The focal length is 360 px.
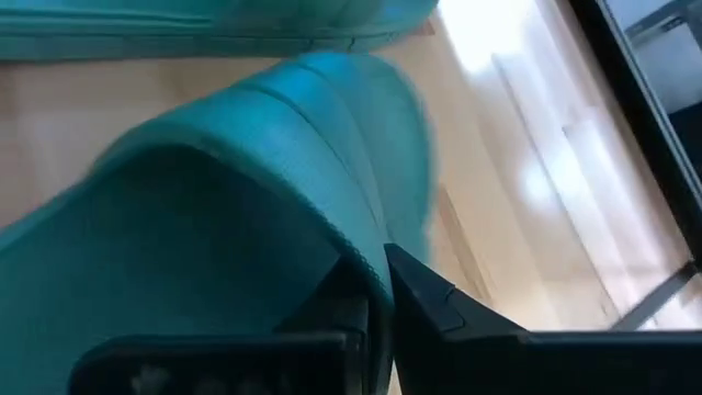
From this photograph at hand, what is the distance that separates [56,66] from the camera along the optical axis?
0.14 meters

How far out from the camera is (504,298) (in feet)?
0.67

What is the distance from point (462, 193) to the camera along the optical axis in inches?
8.37

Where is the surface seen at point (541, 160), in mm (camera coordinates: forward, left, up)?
(255, -138, 26)

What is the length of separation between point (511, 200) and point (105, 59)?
230 mm

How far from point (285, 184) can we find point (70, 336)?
0.10m

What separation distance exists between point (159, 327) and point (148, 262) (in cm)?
2.3

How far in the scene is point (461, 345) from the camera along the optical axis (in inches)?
1.93

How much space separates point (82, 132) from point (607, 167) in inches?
13.75

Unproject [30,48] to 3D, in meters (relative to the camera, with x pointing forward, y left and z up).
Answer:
(0.128, 0.115, 0.053)

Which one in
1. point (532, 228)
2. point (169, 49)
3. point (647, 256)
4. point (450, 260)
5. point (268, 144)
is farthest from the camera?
point (647, 256)

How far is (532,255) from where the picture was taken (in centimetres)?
22.5

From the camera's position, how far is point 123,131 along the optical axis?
0.463ft

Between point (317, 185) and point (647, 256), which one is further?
point (647, 256)

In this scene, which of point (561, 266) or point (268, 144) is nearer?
point (268, 144)

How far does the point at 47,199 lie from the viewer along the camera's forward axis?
0.12 metres

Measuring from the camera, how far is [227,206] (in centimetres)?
13.3
